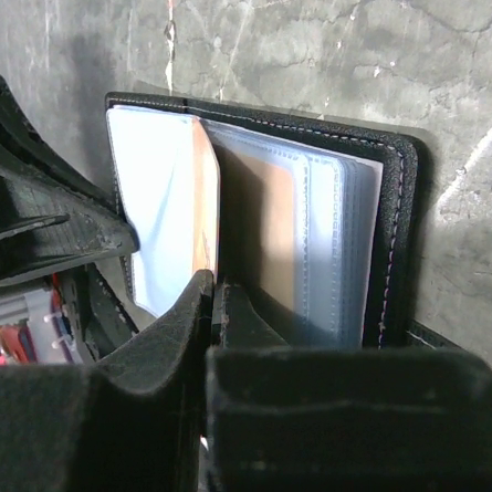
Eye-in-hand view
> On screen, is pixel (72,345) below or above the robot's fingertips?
Below
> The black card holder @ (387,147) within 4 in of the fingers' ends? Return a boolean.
True
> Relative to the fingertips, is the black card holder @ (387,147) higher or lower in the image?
Higher
